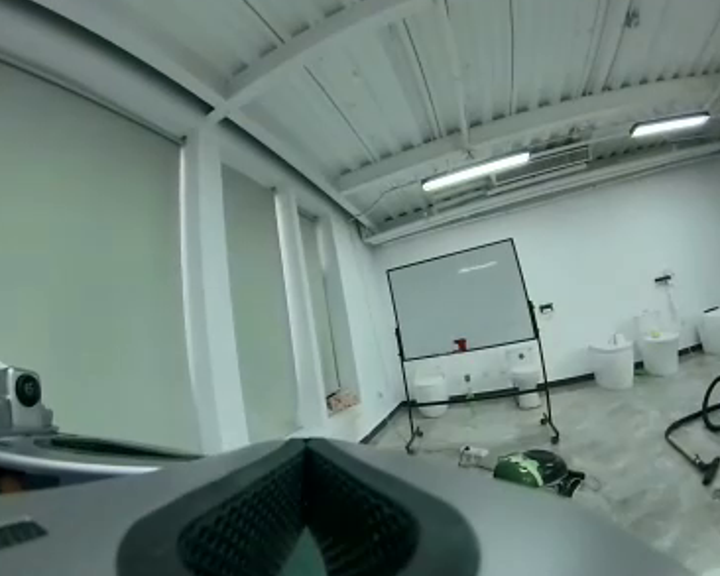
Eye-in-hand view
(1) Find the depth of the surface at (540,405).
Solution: 316.6 centimeters.
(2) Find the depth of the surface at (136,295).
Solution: 127.0 centimeters.
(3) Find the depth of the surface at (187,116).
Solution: 160.9 centimeters.
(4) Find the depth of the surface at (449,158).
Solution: 307.8 centimeters.
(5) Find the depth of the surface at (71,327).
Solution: 92.5 centimeters.
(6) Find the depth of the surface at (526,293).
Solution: 257.6 centimeters.
